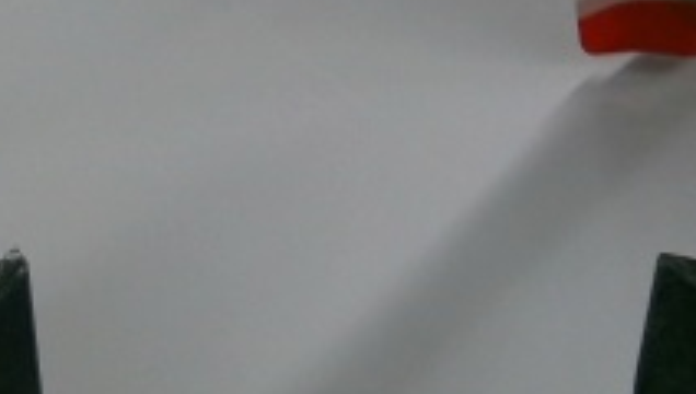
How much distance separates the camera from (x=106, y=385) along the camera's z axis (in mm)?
155

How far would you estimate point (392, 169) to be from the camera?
194mm

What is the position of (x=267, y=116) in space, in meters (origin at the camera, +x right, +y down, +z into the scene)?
(-0.024, -0.023, 0.208)

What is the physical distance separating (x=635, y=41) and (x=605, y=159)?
3.1cm

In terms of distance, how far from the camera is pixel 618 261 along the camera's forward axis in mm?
175

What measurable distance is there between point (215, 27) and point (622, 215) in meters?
0.135

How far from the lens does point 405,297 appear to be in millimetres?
169

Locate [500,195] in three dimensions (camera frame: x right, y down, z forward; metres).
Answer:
(0.038, 0.000, 0.188)

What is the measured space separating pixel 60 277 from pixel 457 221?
10.2 cm

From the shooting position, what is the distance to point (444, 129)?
0.666 feet

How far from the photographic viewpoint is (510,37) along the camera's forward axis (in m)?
0.226

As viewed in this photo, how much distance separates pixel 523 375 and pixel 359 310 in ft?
0.126

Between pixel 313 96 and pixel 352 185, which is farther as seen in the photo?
pixel 313 96

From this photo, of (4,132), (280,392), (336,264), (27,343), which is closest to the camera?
(27,343)

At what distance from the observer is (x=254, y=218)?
0.185 m

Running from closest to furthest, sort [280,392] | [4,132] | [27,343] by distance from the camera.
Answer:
[27,343] < [280,392] < [4,132]

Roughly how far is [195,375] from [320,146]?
2.94 inches

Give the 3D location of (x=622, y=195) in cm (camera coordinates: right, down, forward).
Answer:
(6.7, 0.0, 18.7)

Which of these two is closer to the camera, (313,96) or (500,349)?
(500,349)

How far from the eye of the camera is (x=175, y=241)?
7.10 inches

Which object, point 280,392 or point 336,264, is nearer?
point 280,392

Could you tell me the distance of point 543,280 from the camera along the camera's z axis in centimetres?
17.2

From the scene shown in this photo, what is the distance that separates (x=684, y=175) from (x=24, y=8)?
21.5cm
